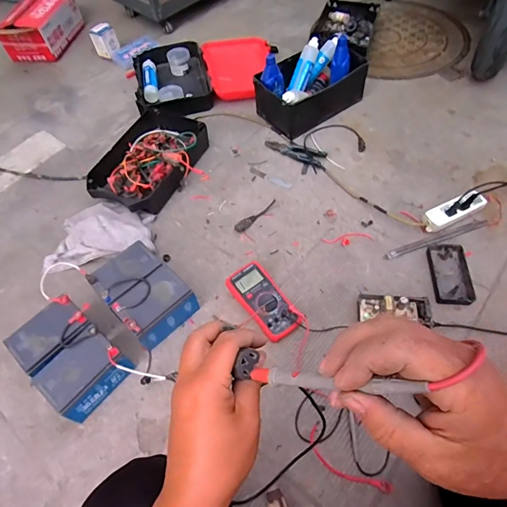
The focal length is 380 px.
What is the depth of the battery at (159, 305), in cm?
83.9
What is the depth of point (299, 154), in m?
1.139
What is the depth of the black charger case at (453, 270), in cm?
88.5
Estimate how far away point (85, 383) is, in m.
0.729
